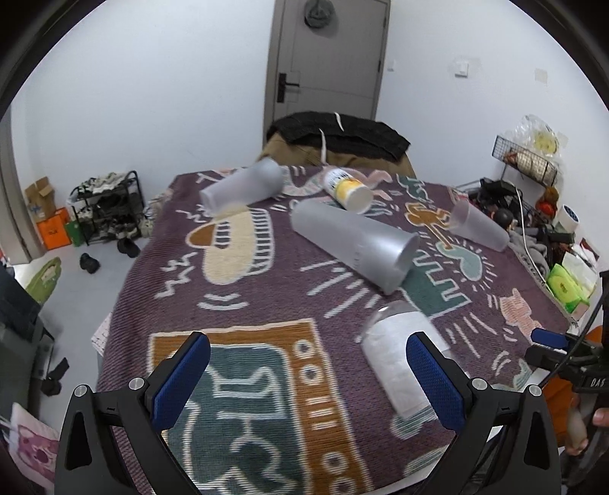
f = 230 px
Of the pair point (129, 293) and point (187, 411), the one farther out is point (129, 293).
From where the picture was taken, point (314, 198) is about 49.4 centimeters away.
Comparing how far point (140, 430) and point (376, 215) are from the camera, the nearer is point (140, 430).
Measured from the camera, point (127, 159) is 127.0 centimeters away.
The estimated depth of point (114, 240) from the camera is 144.3 centimeters.
